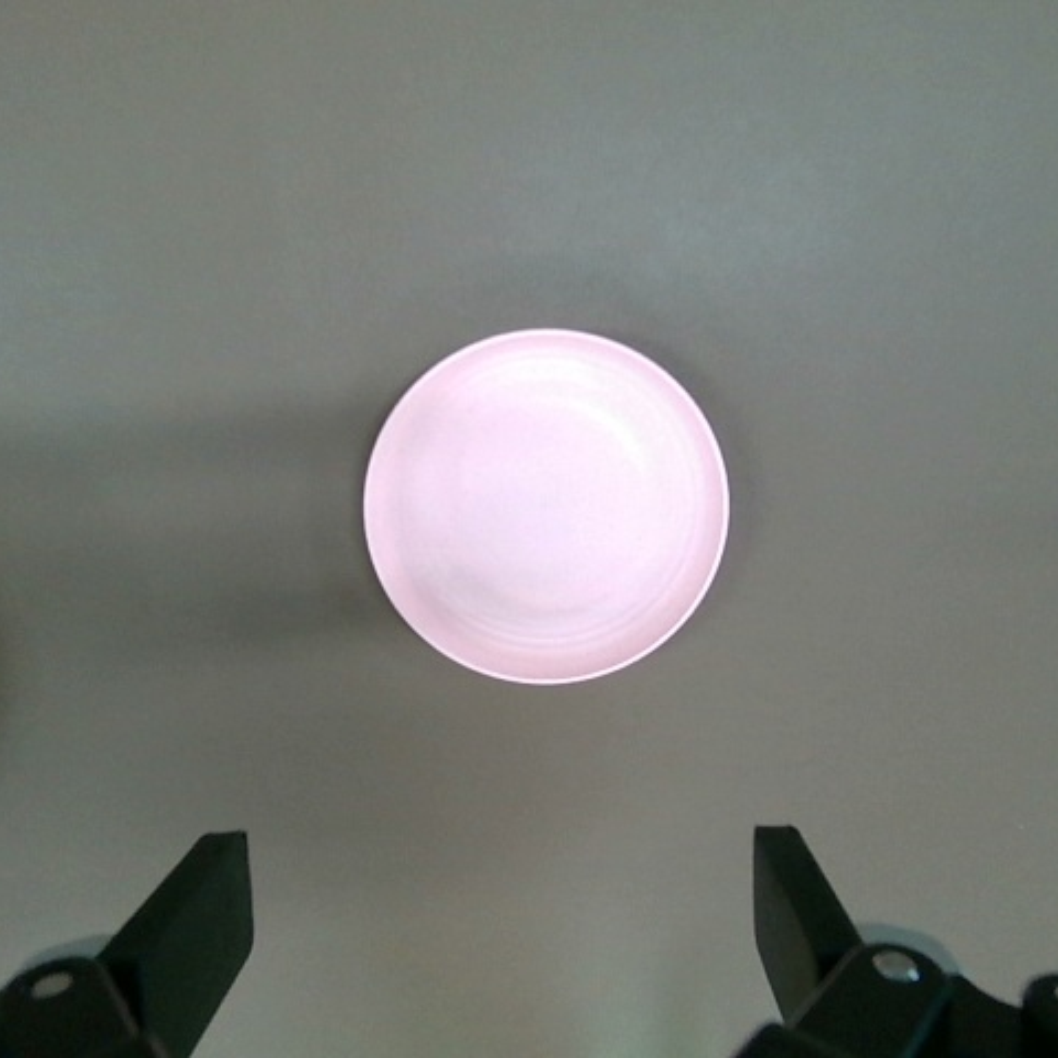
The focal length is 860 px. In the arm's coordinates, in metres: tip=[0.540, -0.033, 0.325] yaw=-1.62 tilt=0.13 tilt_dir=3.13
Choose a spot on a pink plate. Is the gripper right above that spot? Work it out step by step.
Pink plate: at (545, 505)
Where the gripper would land: (529, 497)
Offset right in the image ≈ 0.008 m
Offset up in the image ≈ -0.006 m
Image right, in the arm's axes = (cos(yaw), sin(yaw)) = (cos(-1.62), sin(-1.62)) = (-0.049, -0.999)
Image up, in the arm's axes = (-sin(yaw), cos(yaw)) = (0.999, -0.049)
Move = offset right × image right + offset up × image up = 0.008 × (-0.049, -0.999) + (-0.006) × (0.999, -0.049) = (-0.006, -0.008) m
Target = tip + move = (0.540, -0.033) + (-0.006, -0.008) = (0.534, -0.041) m
Length of the move = √((-0.006)² + (-0.008)²) = 0.010 m
Lined up (within 0.02 m)? 0.010 < 0.02, so yes
